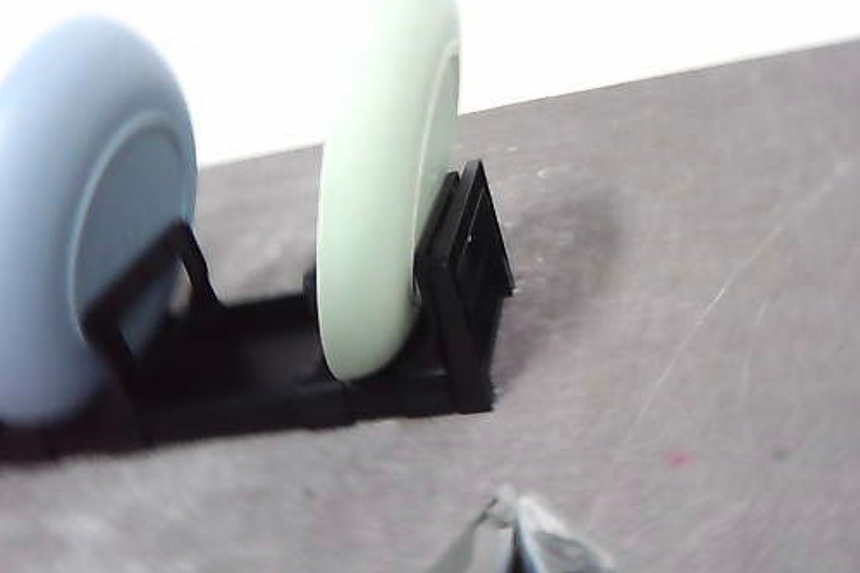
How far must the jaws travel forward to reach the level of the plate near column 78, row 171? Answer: Around 211 millimeters forward.
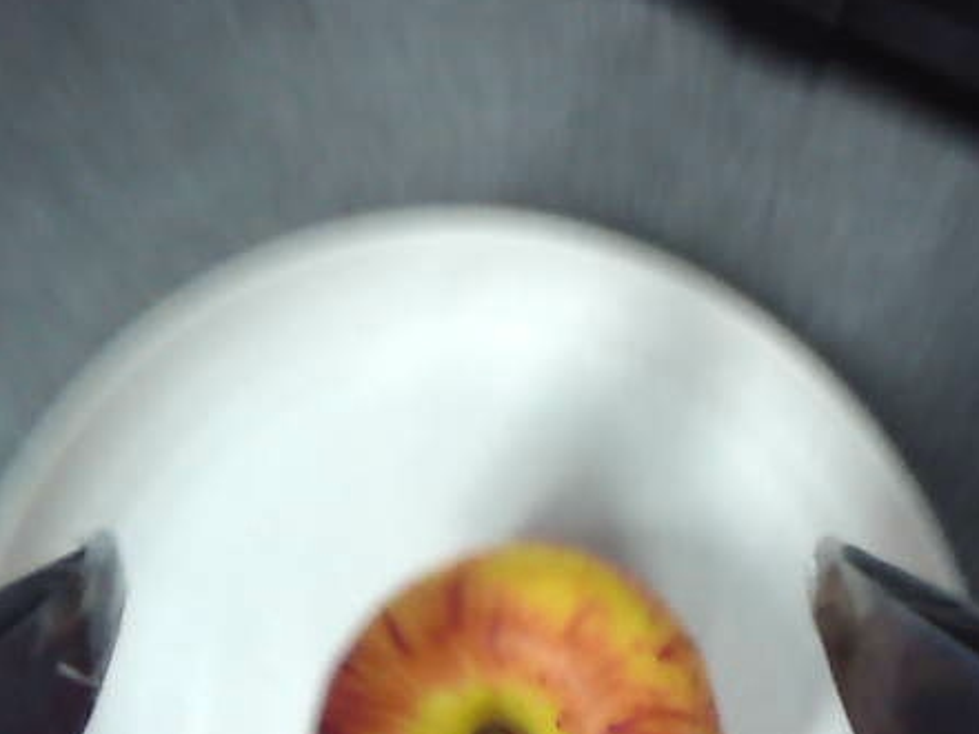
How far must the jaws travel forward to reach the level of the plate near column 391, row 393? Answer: Around 90 millimeters forward.
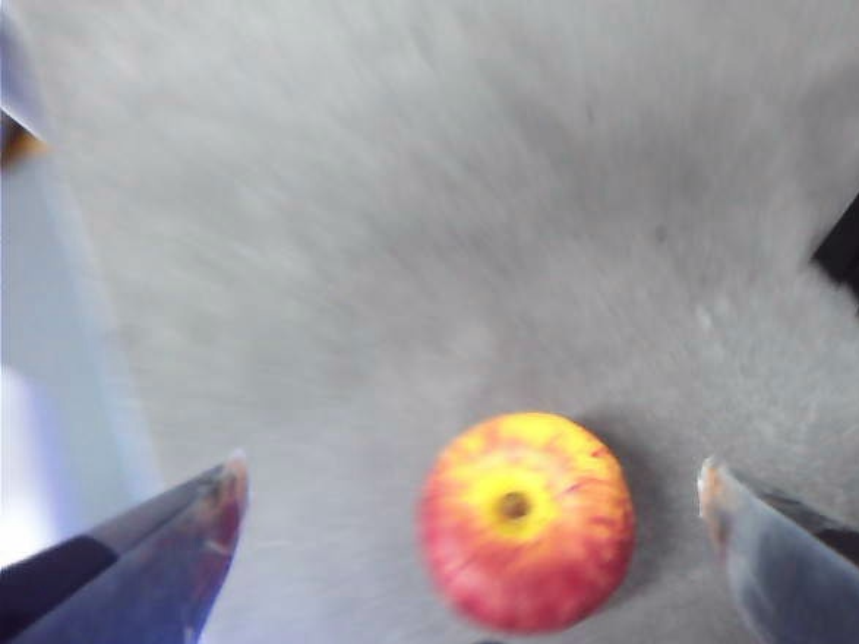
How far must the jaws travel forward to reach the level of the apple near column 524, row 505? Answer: Around 48 millimeters forward.
